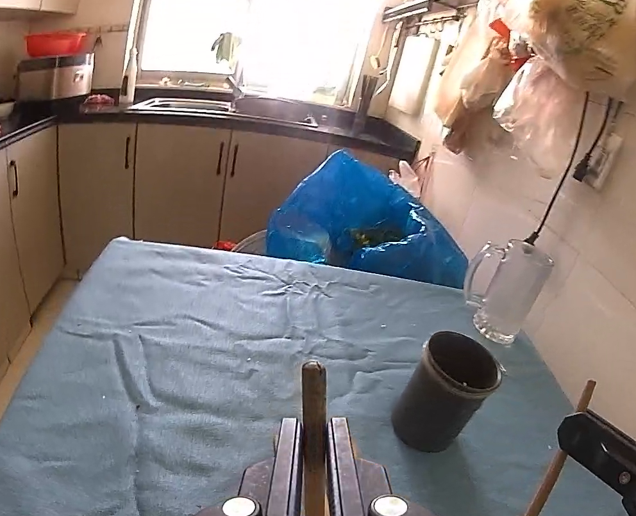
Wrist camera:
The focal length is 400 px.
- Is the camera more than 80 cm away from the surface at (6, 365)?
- yes
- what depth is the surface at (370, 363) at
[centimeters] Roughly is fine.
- The estimated depth of the surface at (370, 363) from the camera is 46 cm.
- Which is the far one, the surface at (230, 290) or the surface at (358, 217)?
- Comparing how far the surface at (230, 290) and the surface at (358, 217) are from the camera, the farther is the surface at (358, 217).
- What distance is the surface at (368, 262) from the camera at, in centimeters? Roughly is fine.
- From the lens, the surface at (368, 262) is about 71 cm away.
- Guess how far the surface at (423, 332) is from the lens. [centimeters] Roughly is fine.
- The surface at (423, 332) sits 54 cm from the camera.
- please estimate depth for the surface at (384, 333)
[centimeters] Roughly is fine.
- The distance from the camera to the surface at (384, 333) is 52 cm.
